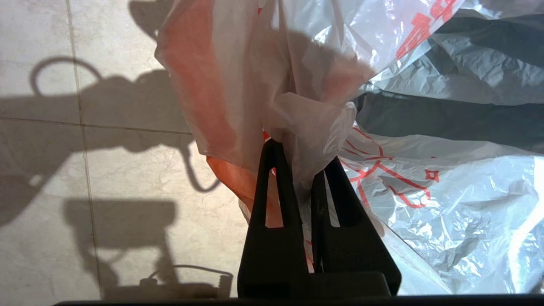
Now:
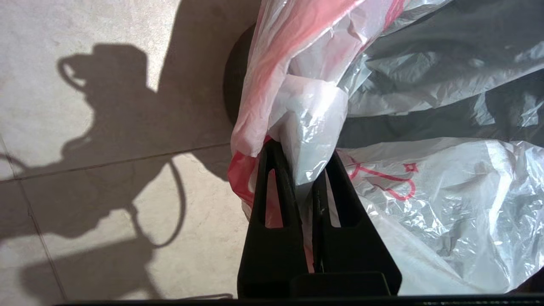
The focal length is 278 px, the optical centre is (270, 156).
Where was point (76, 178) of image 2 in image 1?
[128, 136]
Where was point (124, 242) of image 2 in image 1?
[154, 201]
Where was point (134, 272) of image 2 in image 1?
[155, 230]
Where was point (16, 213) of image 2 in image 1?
[74, 153]
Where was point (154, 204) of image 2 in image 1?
[187, 176]
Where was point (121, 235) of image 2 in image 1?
[153, 195]
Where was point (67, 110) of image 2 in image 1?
[136, 76]
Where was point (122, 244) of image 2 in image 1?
[151, 203]
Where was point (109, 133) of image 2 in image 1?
[166, 104]
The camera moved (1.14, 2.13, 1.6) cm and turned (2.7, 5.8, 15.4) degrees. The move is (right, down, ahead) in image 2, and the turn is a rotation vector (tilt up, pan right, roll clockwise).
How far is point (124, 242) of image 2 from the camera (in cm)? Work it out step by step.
Match in image 1: (154, 201)
Lens distortion: small
With the camera's turn undone = (154, 201) rotated by (-2.7, -5.8, -15.4) degrees = (137, 252)
Disparity in x = 137 − 124 = 13 px
Pixels from centre = 137 − 270 = -133 px
Depth = (focal length × move right − pixels from centre × move ahead) ÷ disparity = (278 × 1.14 − (-133) × 1.6) ÷ 13 = (316.92 − (-212.8)) ÷ 13 = 529.72 ÷ 13 = 40.7 cm
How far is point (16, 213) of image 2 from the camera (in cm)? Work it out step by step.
Match in image 1: (74, 153)
Lens distortion: small
With the camera's turn undone = (74, 153) rotated by (-2.7, -5.8, -15.4) degrees = (36, 227)
Disparity in x = 36 − 16 = 20 px
Pixels from centre = 36 − 270 = -234 px
Depth = (focal length × move right − pixels from centre × move ahead) ÷ disparity = (278 × 1.14 − (-234) × 1.6) ÷ 20 = (316.92 − (-374.4)) ÷ 20 = 691.32 ÷ 20 = 34.6 cm
